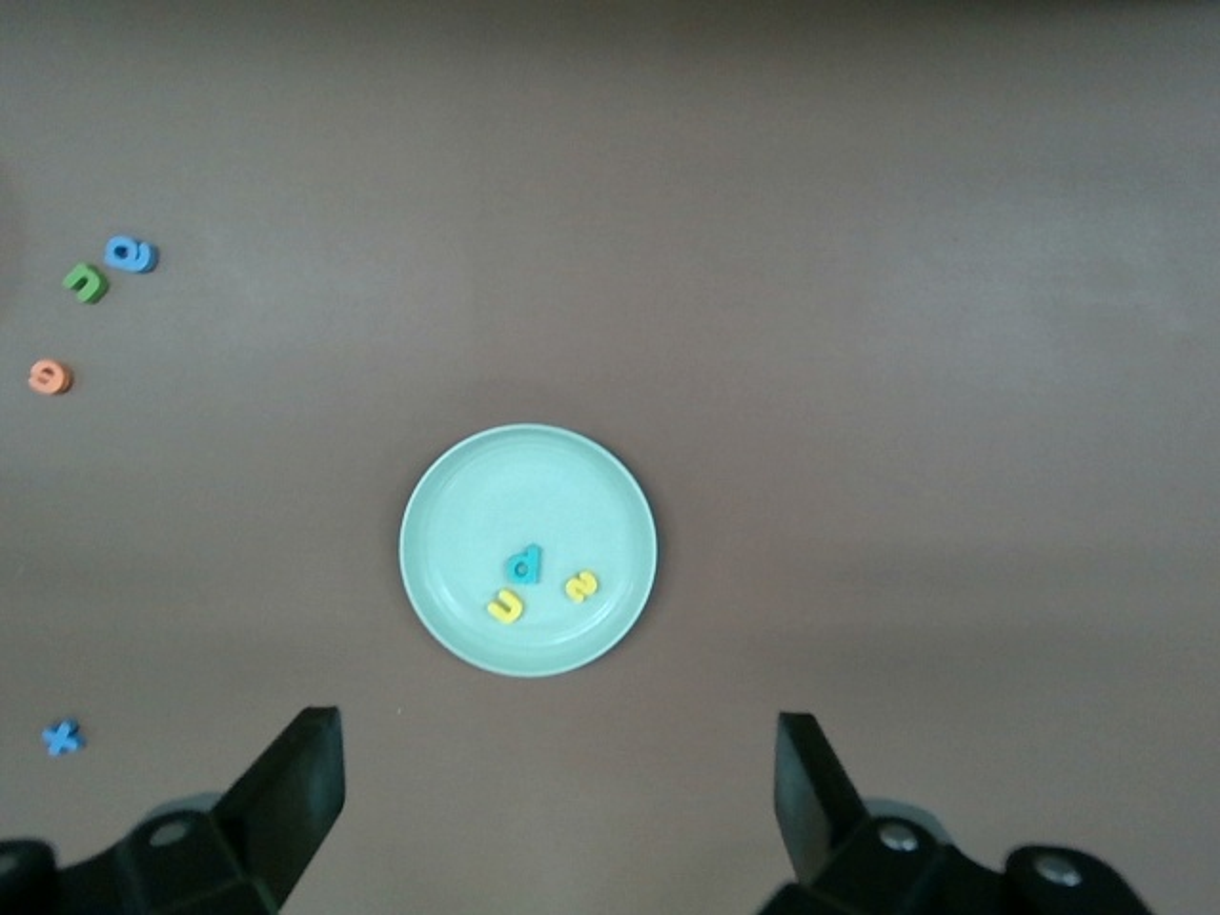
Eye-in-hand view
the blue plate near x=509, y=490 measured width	20 centimetres
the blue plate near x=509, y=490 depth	58 centimetres
